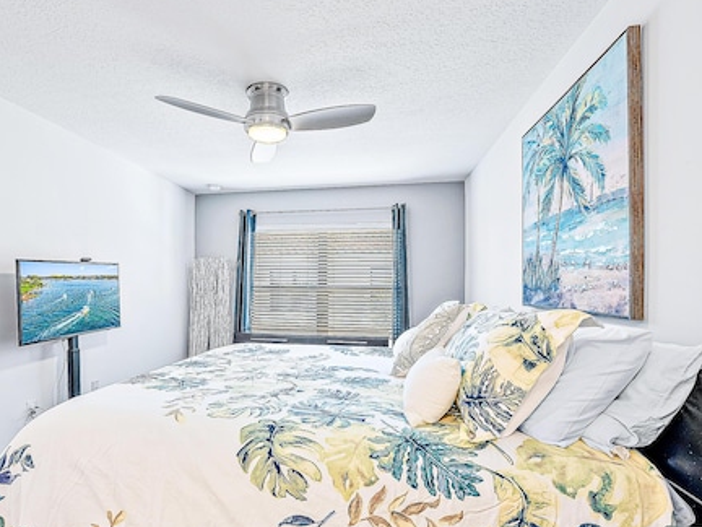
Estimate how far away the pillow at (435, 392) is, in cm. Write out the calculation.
Edges: (432, 350), (432, 424)
Physical span ≈ 26.6 cm
Span in the image = 424 - 350 = 74 px
Focal length ≈ 460 px
Distance from the camera = focal length × physical span / span in the image = 460 × 26.6 / 74 = 165.4 cm
